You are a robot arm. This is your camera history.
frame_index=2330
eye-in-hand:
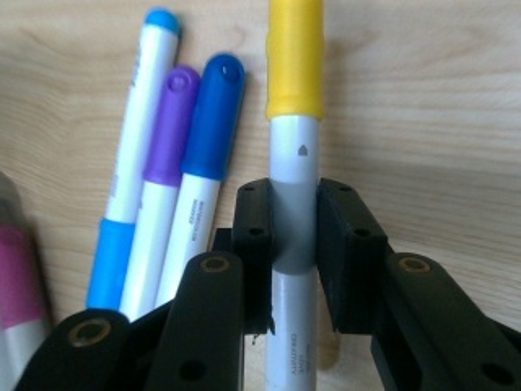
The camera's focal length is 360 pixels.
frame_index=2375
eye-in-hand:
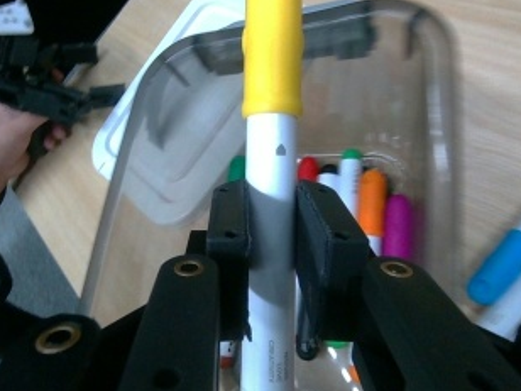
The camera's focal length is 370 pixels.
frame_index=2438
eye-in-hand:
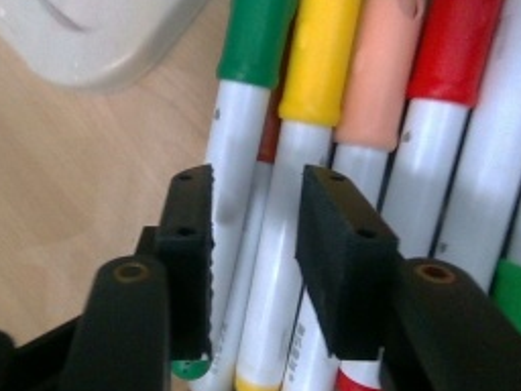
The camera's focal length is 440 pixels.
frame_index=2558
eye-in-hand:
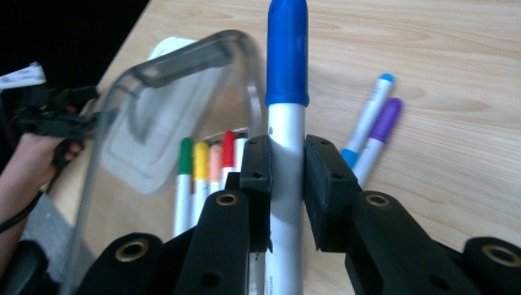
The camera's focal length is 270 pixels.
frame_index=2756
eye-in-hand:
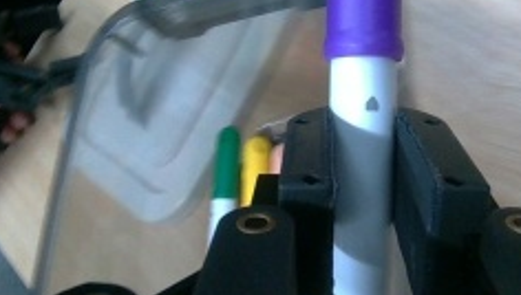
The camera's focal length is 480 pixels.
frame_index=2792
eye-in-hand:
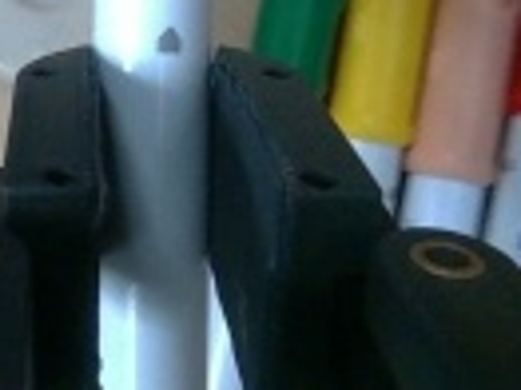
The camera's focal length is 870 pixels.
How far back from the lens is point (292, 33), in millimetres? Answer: 179 millimeters.
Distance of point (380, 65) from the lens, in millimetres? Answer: 183 millimeters.
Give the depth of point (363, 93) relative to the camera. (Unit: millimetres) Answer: 183 millimeters.
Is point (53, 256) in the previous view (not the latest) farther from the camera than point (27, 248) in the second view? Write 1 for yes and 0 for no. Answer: 0
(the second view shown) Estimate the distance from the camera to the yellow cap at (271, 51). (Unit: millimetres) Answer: 97 millimeters.
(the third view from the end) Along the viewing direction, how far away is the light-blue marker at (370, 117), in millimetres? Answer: 258 millimeters.
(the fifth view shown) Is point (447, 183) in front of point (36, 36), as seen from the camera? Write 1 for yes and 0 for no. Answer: 1
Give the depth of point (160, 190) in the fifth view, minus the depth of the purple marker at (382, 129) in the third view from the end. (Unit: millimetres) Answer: 119 millimeters.
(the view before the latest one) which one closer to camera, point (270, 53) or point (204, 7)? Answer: Point (204, 7).
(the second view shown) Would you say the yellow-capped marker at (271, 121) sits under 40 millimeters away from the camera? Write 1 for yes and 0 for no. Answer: 0
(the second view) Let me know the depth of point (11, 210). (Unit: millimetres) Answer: 1452 millimeters.
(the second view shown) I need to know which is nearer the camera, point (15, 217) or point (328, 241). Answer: Point (328, 241).
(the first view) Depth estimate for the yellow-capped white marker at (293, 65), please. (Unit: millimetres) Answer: 89 millimeters.
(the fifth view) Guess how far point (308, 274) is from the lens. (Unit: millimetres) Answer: 80 millimeters.
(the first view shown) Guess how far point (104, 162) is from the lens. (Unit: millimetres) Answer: 166 millimeters.
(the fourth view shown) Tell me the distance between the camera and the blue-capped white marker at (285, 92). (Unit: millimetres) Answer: 99 millimeters.
